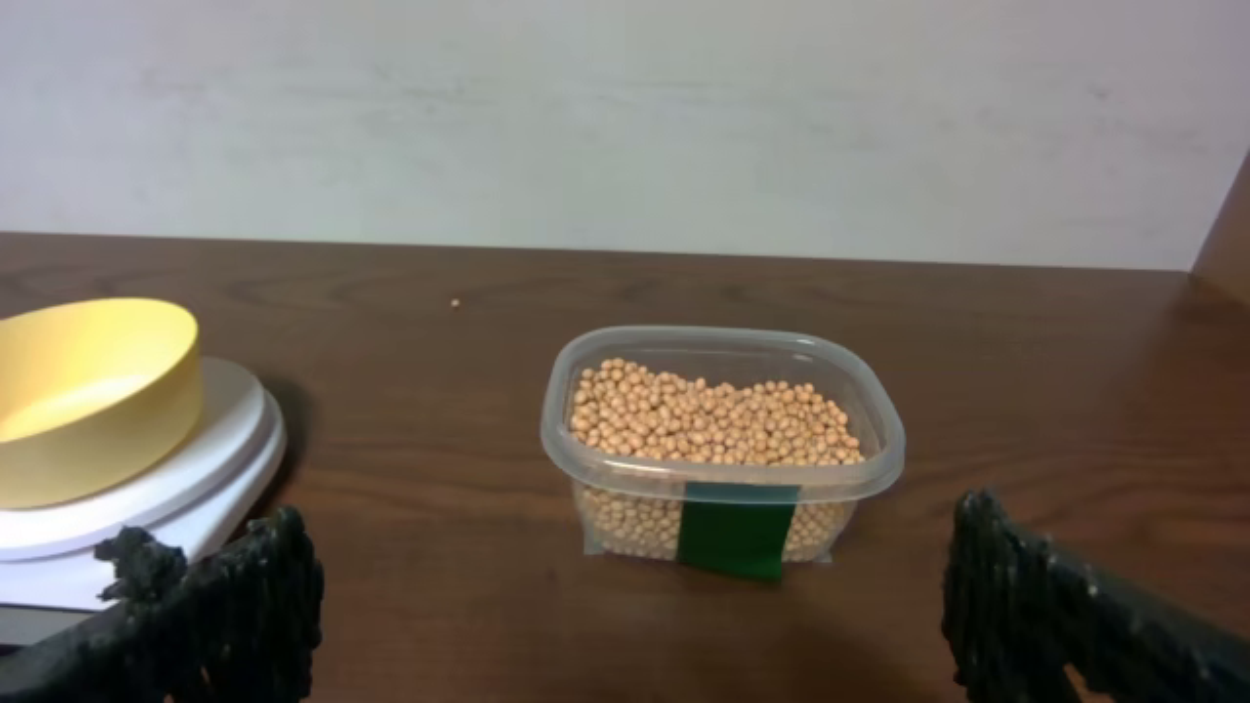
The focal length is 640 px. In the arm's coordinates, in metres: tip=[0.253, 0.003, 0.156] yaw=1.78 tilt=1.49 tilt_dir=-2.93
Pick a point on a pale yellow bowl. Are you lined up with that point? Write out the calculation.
Pale yellow bowl: pixel (67, 391)
Spot straight below the gripper: below the image
Offset right in the image ≈ -0.283 m
Offset up in the image ≈ 0.202 m
Image right, in the arm's axes = (cos(yaw), sin(yaw)) = (cos(1.78), sin(1.78)) = (-0.208, 0.978)
Image up, in the arm's axes = (-sin(yaw), cos(yaw)) = (-0.978, -0.208)
Move = offset right × image right + offset up × image up = -0.283 × (-0.208, 0.978) + 0.202 × (-0.978, -0.208) = (-0.139, -0.319) m
New position = tip + move = (0.253, 0.003) + (-0.139, -0.319) = (0.114, -0.316) m
Distance to move = √((-0.139)² + (-0.319)²) = 0.348 m
Lined up (within 0.02 m)? 0.348 ≥ 0.02, so no
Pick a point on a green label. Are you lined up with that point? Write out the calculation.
Green label: pixel (731, 539)
Spot straight below the gripper: below the image
Offset right in the image ≈ 0.049 m
Offset up in the image ≈ 0.137 m
Image right, in the arm's axes = (cos(yaw), sin(yaw)) = (cos(1.78), sin(1.78)) = (-0.208, 0.978)
Image up, in the arm's axes = (-sin(yaw), cos(yaw)) = (-0.978, -0.208)
Move = offset right × image right + offset up × image up = 0.049 × (-0.208, 0.978) + 0.137 × (-0.978, -0.208) = (-0.144, 0.019) m
New position = tip + move = (0.253, 0.003) + (-0.144, 0.019) = (0.109, 0.022) m
Distance to move = √((-0.144)² + 0.019²) = 0.145 m
Lined up (within 0.02 m)? 0.145 ≥ 0.02, so no
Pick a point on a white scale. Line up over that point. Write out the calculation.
White scale: pixel (188, 498)
Spot straight below the gripper: below the image
Offset right in the image ≈ -0.197 m
Offset up in the image ≈ 0.150 m
Image right, in the arm's axes = (cos(yaw), sin(yaw)) = (cos(1.78), sin(1.78)) = (-0.208, 0.978)
Image up, in the arm's axes = (-sin(yaw), cos(yaw)) = (-0.978, -0.208)
Move = offset right × image right + offset up × image up = -0.197 × (-0.208, 0.978) + 0.150 × (-0.978, -0.208) = (-0.106, -0.224) m
New position = tip + move = (0.253, 0.003) + (-0.106, -0.224) = (0.147, -0.221) m
Distance to move = √((-0.106)² + (-0.224)²) = 0.248 m
Lined up before moving (within 0.02 m)? 0.248 ≥ 0.02, so no
